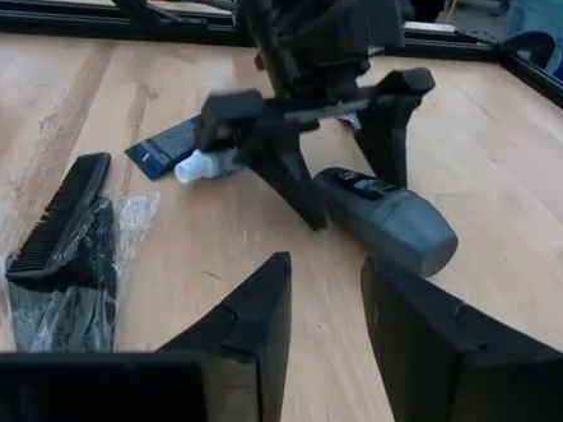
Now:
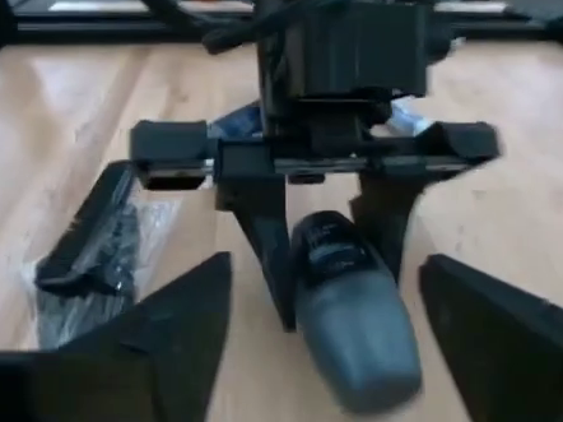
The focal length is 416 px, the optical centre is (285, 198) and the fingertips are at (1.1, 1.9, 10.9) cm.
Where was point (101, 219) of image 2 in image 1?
[77, 211]
